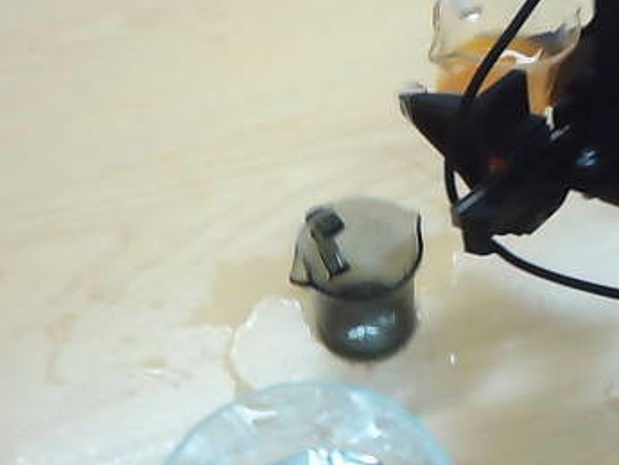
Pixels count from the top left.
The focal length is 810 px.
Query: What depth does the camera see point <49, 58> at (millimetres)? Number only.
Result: 574
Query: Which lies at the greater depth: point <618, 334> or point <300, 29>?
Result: point <300, 29>
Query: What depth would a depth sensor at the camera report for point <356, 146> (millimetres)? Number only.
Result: 497
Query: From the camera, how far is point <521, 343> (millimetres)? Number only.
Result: 400
